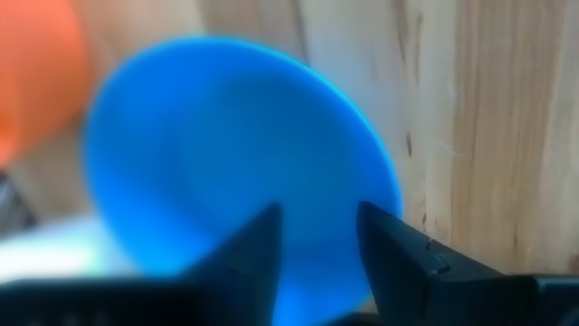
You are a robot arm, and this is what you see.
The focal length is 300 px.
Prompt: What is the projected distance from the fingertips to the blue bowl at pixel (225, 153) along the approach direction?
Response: 38 millimetres

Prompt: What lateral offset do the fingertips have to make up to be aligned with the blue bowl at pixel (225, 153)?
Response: left 44 millimetres

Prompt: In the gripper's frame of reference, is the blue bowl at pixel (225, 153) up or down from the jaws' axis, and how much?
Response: up 11 millimetres

